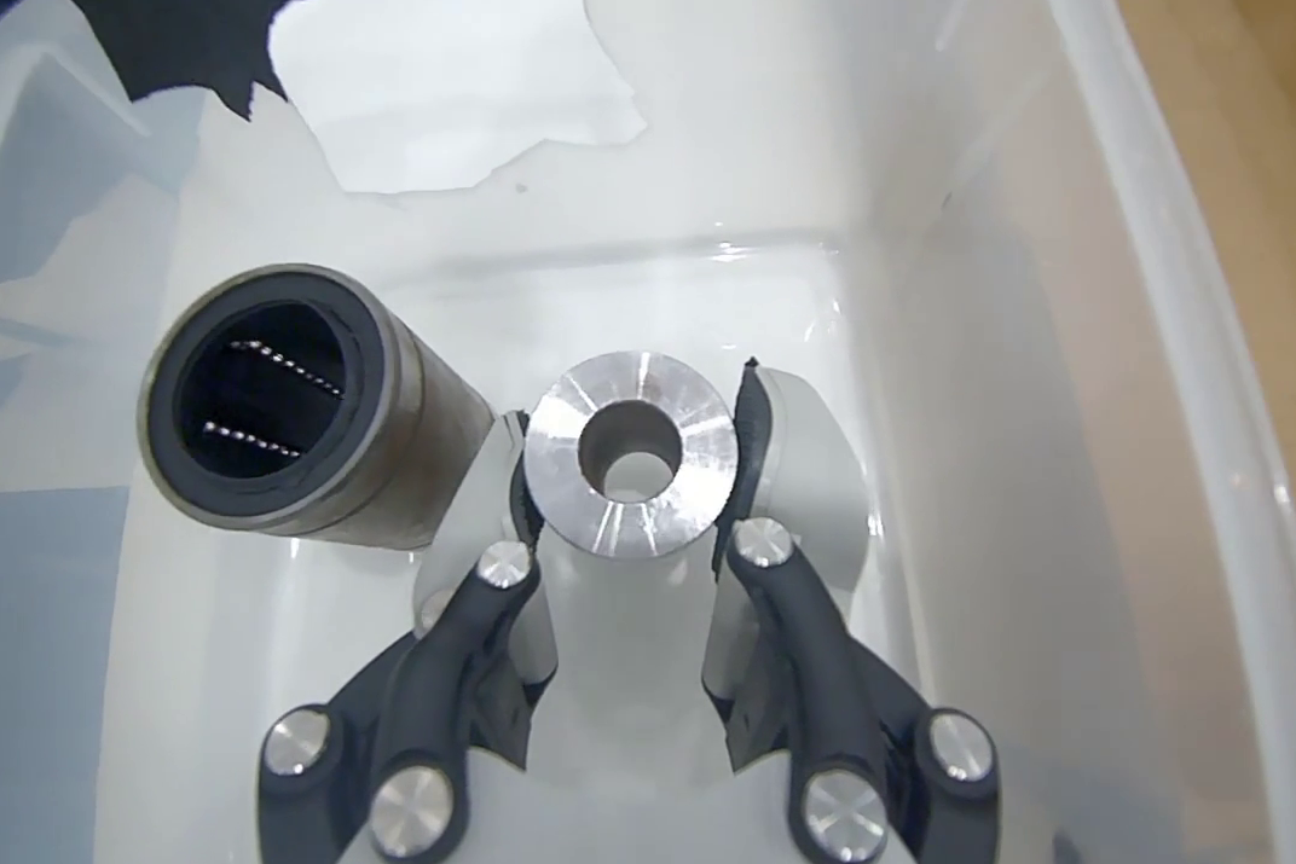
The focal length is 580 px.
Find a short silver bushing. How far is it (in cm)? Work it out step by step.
Pixel: (675, 406)
Opposite edges: (523, 446), (737, 464)
Size in the image = sqrt((737 - 523)^2 + (464 - 446)^2) = 215 px
Actual size: about 3.9 cm
Distance from the camera = focal length * actual size / size in the image = 580 * 3.9 / 215 = 10.5 cm
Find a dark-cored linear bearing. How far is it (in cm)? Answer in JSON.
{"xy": [275, 406], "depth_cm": 13.1}
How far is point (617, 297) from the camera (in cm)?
18.2
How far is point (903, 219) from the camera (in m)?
0.142
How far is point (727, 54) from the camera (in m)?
0.119
